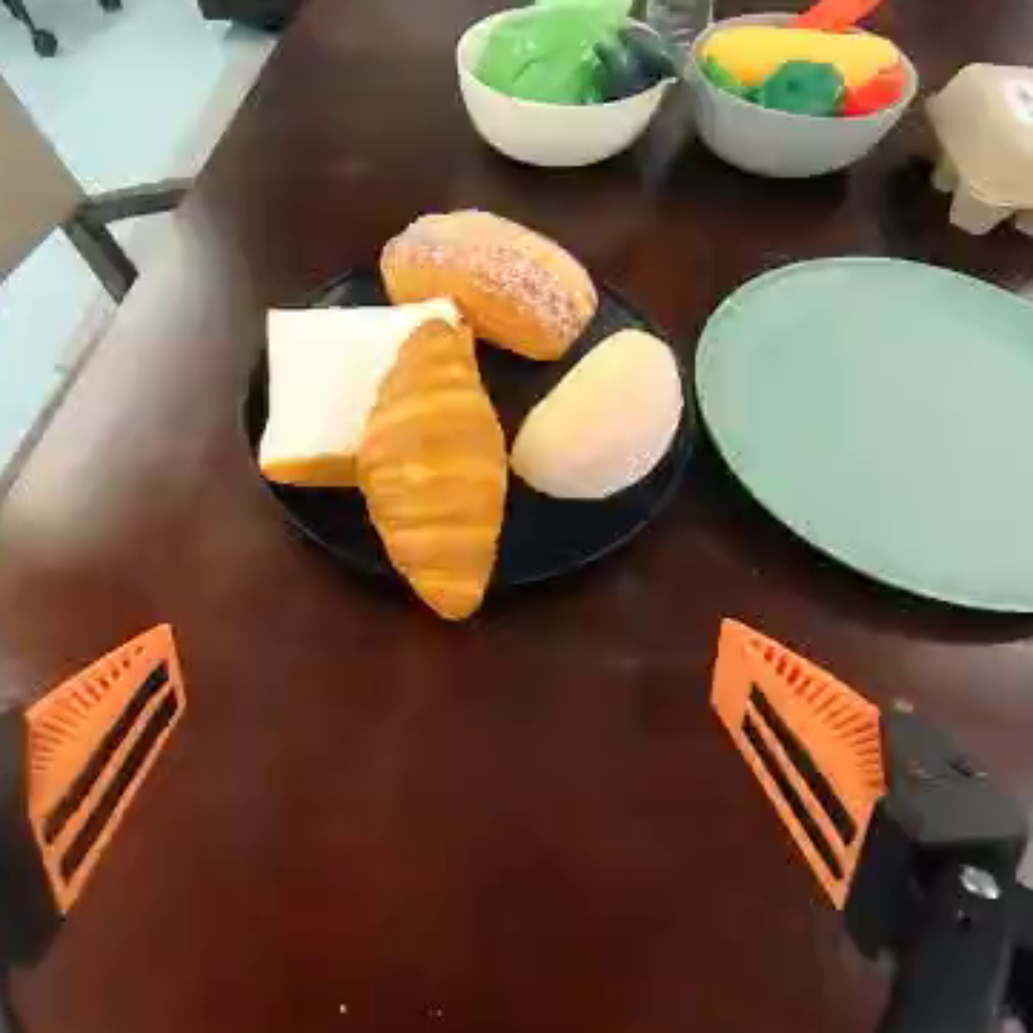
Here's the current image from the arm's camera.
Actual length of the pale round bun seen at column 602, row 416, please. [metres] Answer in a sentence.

Lengthwise, the pale round bun seen at column 602, row 416 comes in at around 0.101 metres.

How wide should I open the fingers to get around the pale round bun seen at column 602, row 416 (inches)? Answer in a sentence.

The width across the pale round bun seen at column 602, row 416 works out to 2.5 inches.

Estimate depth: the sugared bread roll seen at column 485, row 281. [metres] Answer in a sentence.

The sugared bread roll seen at column 485, row 281 lies at roughly 0.396 metres from the camera.

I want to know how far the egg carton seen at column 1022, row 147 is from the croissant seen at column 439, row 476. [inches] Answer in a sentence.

The estimated distance from the croissant seen at column 439, row 476 to the egg carton seen at column 1022, row 147 is 18.9 inches.

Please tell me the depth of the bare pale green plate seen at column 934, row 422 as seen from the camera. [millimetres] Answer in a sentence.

Measured from the camera, the bare pale green plate seen at column 934, row 422 is 395 millimetres away.

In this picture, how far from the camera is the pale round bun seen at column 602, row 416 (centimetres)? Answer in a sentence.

The pale round bun seen at column 602, row 416 lies at roughly 33.9 centimetres from the camera.

